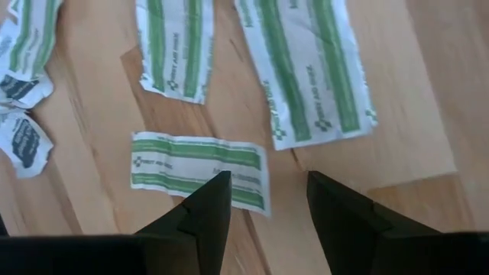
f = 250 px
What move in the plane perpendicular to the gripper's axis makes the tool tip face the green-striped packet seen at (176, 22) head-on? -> Left: 4.4 cm, up: 6.6 cm
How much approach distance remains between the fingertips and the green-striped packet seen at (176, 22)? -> 3.1 cm
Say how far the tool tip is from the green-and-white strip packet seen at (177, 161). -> 5.2 cm
